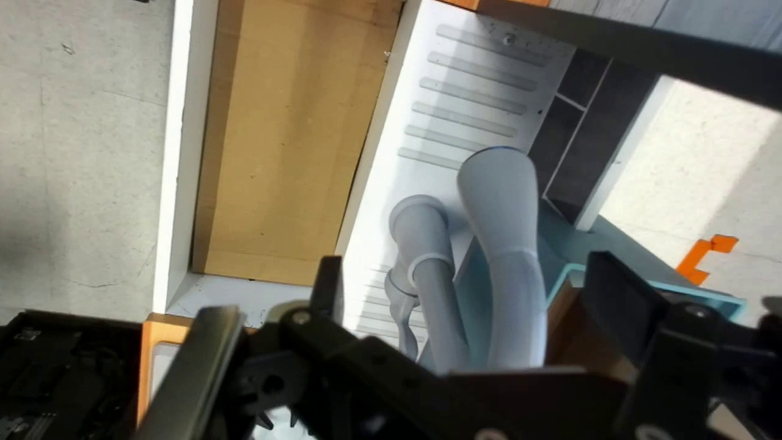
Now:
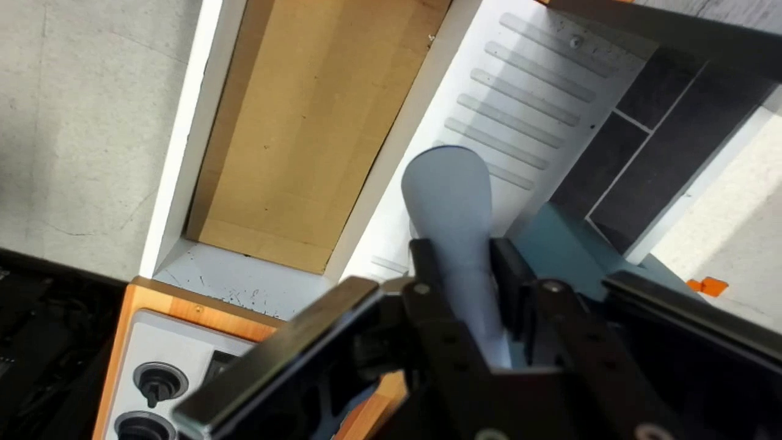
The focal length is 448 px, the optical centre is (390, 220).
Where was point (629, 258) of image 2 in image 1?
[579, 226]
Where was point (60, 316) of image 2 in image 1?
[93, 366]
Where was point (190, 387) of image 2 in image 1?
hidden
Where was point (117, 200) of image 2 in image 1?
[131, 248]
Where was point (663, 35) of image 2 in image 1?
[552, 29]
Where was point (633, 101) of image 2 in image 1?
[569, 84]
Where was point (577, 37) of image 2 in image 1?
[509, 35]
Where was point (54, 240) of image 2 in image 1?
[77, 295]
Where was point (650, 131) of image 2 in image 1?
[584, 108]
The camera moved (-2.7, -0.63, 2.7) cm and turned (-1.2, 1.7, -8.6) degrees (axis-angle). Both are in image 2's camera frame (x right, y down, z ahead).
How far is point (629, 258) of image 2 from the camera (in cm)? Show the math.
In image 1: (579, 226)
Lens distortion: small
Corrected for the turn = (579, 226) rotated by (1.2, -1.7, 8.6) degrees = (561, 243)
Shift in x = 561 − 629 = -68 px
Pixels from centre = 561 − 390 = 171 px
Depth = (focal length × move right − pixels from centre × move ahead) ÷ shift = (448 × (-2.7) − 171 × 2.7) ÷ (-68) = (-1209.6 − 461.7) ÷ (-68) = -1671.3 ÷ (-68) = 24.6 cm
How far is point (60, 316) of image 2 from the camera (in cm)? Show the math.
In image 1: (93, 366)
Lens distortion: small
Corrected for the turn = (93, 366) rotated by (1.2, -1.7, 8.6) degrees = (57, 311)
Shift in y = 311 − 316 = -5 px, too small to triangulate
Depth ≈ 95.6 cm
